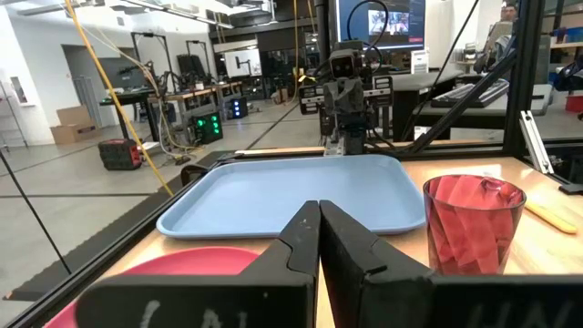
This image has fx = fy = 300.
The camera depth at the round pink-red plastic plate at x=207, y=261 is 38.2 centimetres.
To line the gripper up with the round pink-red plastic plate at x=207, y=261, it should move 12.3 centimetres to the left and 19.0 centimetres down.
